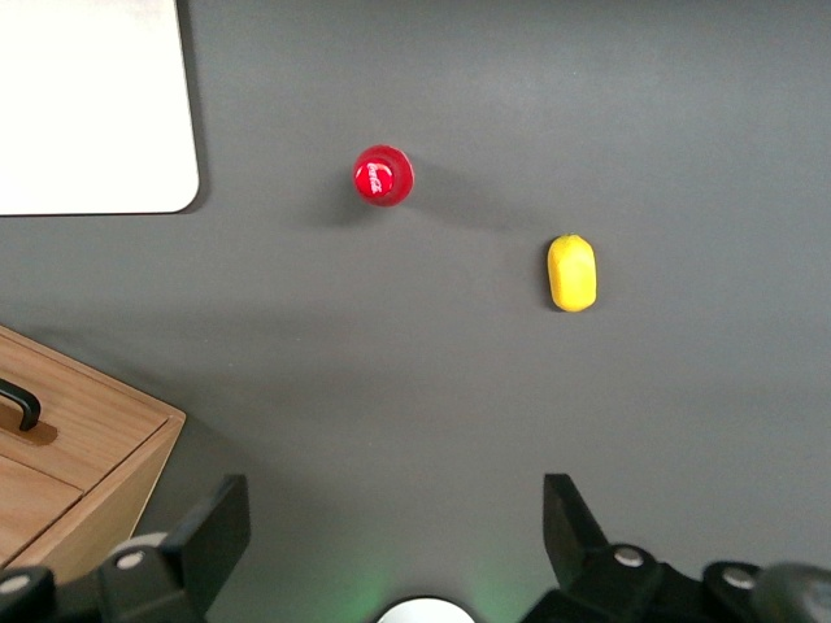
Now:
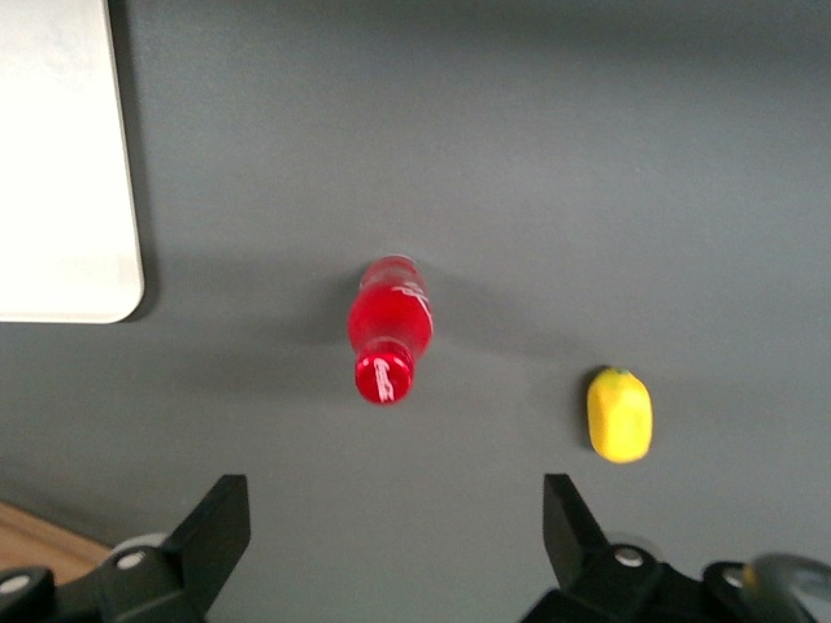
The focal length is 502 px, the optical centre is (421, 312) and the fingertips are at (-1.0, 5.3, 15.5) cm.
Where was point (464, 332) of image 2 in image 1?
[446, 213]
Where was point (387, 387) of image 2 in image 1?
[377, 183]
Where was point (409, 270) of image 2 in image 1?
[400, 159]
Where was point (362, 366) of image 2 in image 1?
[359, 171]
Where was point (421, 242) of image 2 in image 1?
[409, 138]
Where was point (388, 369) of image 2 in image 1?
[377, 169]
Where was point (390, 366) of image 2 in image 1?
[378, 168]
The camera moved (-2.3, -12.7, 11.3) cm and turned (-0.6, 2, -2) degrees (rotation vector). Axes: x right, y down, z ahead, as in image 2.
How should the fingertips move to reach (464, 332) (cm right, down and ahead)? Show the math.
Match in image 1: (446, 213)
Lens distortion: small
Without the rotation = (446, 213) rotated by (0.6, -2, 2) degrees = (432, 208)
Parallax in y = 208 - 332 = -124 px
Pixels from centre = 208 - 312 = -104 px
Depth = (focal length * move down - pixels from centre * move ahead) / parallax = (502 * (-12.7) - (-104) * 11.3) / (-124) = (-6375.4 - (-1175.2)) / (-124) = -5200.2 / (-124) = 41.9 cm
Right of the camera = (x - centre x) * depth / focal length = (464 - 421) * 41.9 / 502 = 3.6 cm
Down from the camera = (y - centre y) * depth / focal length = (332 - 312) * 41.9 / 502 = 1.7 cm
Offset = (right, down, depth) - fingertips = (3.6, 1.7, 41.9) - (-1.0, 5.3, 15.5) = (4.6, -3.6, 26.4) cm
Would closing now pinch that exact spot? no
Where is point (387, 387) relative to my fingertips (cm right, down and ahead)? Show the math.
Match in image 1: (377, 183)
Lens distortion: small
Without the rotation = (377, 183) rotated by (0.6, -2, 2) degrees = (364, 175)
Parallax in y = 175 - 387 = -212 px
Pixels from centre = 175 - 312 = -137 px
Depth = (focal length * move down - pixels from centre * move ahead) / parallax = (502 * (-12.7) - (-137) * 11.3) / (-212) = (-6375.4 - (-1548.1)) / (-212) = -4827.3 / (-212) = 22.8 cm
Right of the camera = (x - centre x) * depth / focal length = (387 - 421) * 22.8 / 502 = -1.5 cm
Down from the camera = (y - centre y) * depth / focal length = (387 - 312) * 22.8 / 502 = 3.4 cm
Offset = (right, down, depth) - fingertips = (-1.5, 3.4, 22.8) - (-1.0, 5.3, 15.5) = (-0.5, -1.9, 7.3) cm
Would closing now pinch that exact spot? no
